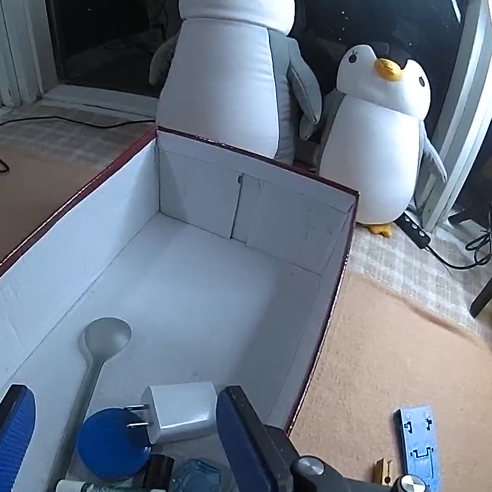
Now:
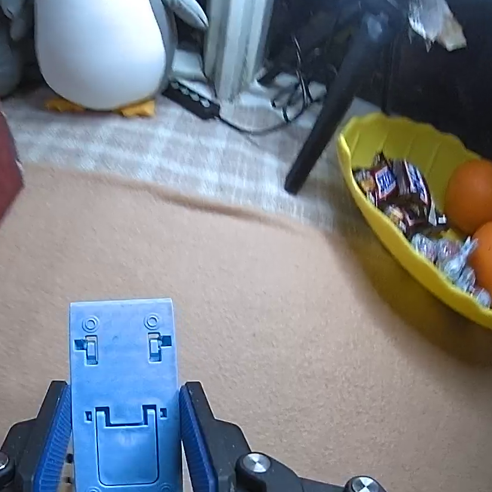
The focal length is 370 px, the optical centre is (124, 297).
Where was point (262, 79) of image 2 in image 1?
[451, 219]
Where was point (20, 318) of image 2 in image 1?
[343, 382]
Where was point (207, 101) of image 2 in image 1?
[422, 232]
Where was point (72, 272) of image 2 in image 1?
[370, 354]
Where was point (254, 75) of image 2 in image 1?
[447, 214]
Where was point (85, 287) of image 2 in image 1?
[379, 366]
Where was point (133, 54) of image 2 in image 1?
[398, 190]
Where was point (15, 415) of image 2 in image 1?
[346, 452]
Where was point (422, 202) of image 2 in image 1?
out of view
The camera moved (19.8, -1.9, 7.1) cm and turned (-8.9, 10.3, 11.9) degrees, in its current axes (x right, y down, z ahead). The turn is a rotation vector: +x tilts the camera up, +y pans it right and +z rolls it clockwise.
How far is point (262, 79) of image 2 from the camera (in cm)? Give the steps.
In image 1: (451, 219)
Lens distortion: too large to triangulate
Estimated depth ≈ 31.5 cm
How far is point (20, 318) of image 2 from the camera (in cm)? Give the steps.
In image 1: (343, 382)
Lens distortion: too large to triangulate
Estimated depth ≈ 21.8 cm
